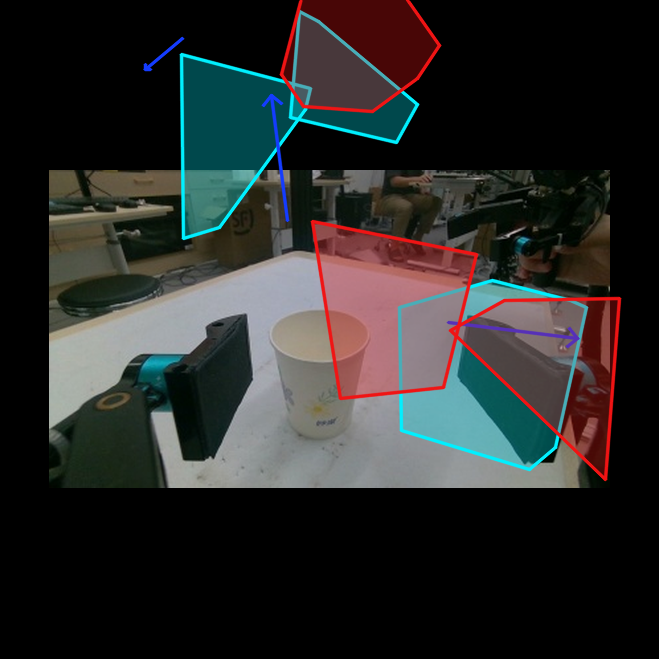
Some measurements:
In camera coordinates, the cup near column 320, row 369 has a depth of 18 centimeters.
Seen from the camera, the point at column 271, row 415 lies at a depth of 24 centimeters.
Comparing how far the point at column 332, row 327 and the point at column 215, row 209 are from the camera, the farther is the point at column 215, row 209.
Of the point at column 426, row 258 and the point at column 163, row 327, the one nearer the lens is the point at column 163, row 327.
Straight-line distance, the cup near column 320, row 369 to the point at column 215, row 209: 267 centimeters.
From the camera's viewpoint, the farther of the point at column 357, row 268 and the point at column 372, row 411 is the point at column 357, row 268.
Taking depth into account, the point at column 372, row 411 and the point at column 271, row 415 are 9 centimeters apart.
